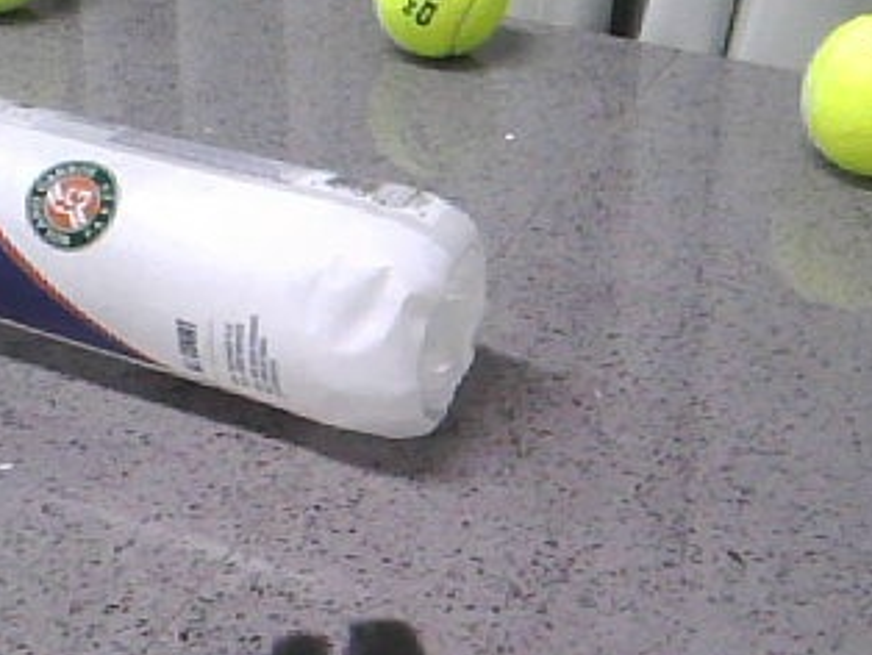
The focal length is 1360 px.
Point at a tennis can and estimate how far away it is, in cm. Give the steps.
Location: (143, 251)
Endpoints: (112, 355), (164, 137)
Span in the image = √((164 - 112)² + (355 - 137)²) = 224 px
True span ≈ 6.9 cm
Distance = focal length × true span / span in the image = 1360 × 6.9 / 224 = 41.9 cm
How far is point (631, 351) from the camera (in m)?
0.465
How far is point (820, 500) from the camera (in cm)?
40.1
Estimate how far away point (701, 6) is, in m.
0.681
